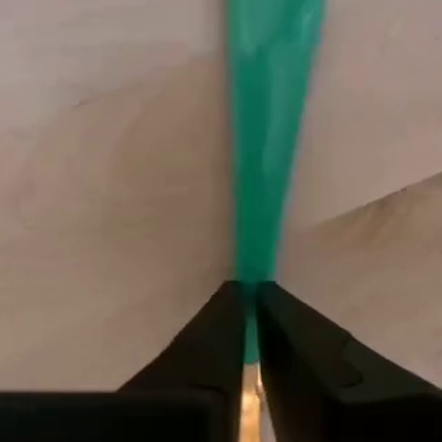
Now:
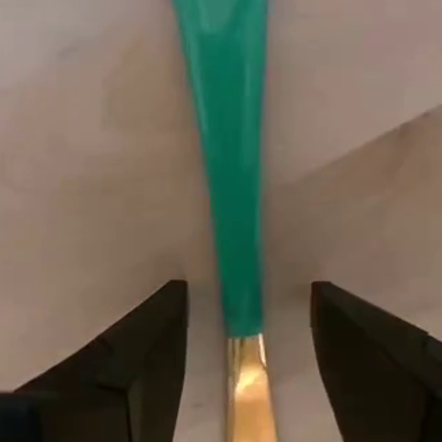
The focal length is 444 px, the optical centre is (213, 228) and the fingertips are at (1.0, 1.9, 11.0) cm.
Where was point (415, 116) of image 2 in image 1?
[401, 188]
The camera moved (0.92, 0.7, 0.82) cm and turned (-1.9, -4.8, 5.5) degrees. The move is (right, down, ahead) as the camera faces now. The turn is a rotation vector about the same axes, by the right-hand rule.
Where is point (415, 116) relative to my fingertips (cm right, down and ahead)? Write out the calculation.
Same point in image 1: (401, 188)
Lens distortion: small
Corrected for the turn = (401, 188) rotated by (1.9, 4.8, -5.5) degrees = (442, 151)
Shift in y = 151 - 116 = 35 px
Pixels from centre = 151 - 228 = -77 px
Depth = (focal length * move down - pixels from centre * move ahead) / shift = (444 * 0.7 - (-77) * 0.82) / 35 = (310.8 - (-63.14)) / 35 = 373.94 / 35 = 10.7 cm
Right of the camera = (x - centre x) * depth / focal length = (415 - 213) * 10.7 / 444 = 4.9 cm
Down from the camera = (y - centre y) * depth / focal length = (116 - 228) * 10.7 / 444 = -2.7 cm
Offset = (right, down, depth) - fingertips = (4.9, -2.7, 10.7) - (1.0, 1.9, 11.0) = (3.9, -4.6, -0.3) cm
Between the fingers? no
